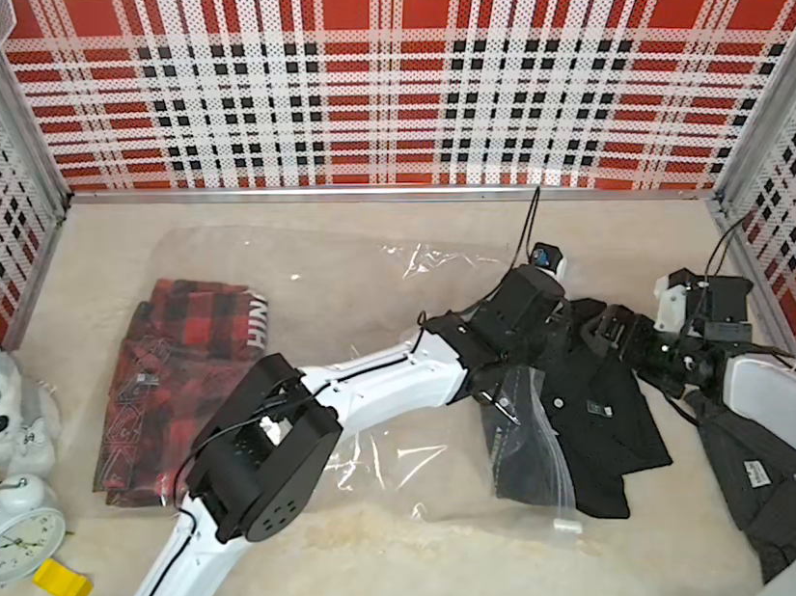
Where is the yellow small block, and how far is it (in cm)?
(58, 580), 81.5 cm
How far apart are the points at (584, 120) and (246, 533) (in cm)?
90.9
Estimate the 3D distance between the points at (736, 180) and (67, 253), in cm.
115.0
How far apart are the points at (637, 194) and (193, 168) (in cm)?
79.9
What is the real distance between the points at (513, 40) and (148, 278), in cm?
67.4
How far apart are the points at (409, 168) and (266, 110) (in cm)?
27.8
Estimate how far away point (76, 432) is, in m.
0.951
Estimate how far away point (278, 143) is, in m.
1.220
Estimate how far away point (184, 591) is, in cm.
59.6
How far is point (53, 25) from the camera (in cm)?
102.2
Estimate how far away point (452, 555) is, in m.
0.847
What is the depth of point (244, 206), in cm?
127.4
